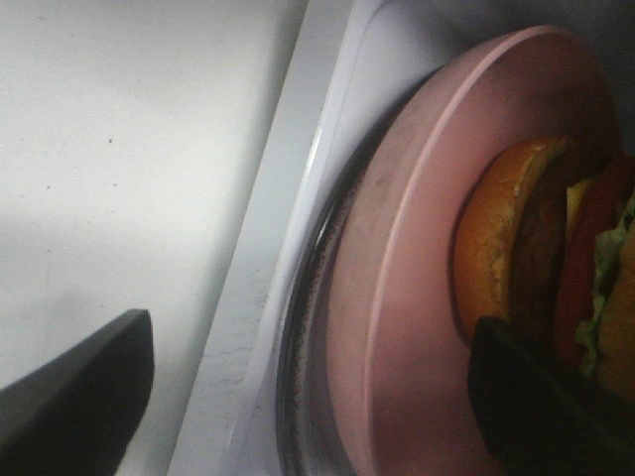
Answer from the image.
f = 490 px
Along where the gripper points, the separation between its tips and the burger near column 531, row 248 is 2.5 inches.
The approach depth from the fingertips to the pink plate near column 417, row 297 is about 2.8 inches.
In the left-right direction, the burger near column 531, row 248 is displaced from the claw by 3.1 inches to the right.
For alignment with the pink plate near column 417, row 297, the direction of travel is right.
